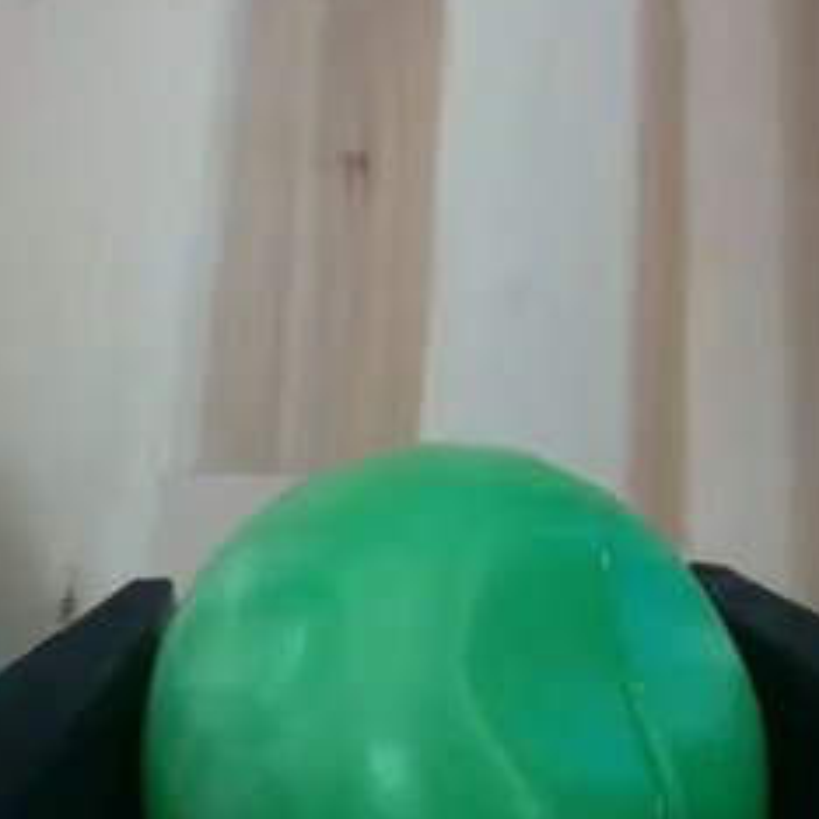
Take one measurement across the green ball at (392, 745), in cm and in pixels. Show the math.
Real span: about 4.4 cm
Opposite edges: (145, 745), (764, 745)
Span in the image = 764 - 145 = 619 px
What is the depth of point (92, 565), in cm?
19.2
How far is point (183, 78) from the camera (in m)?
0.220
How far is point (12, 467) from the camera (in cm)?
20.0
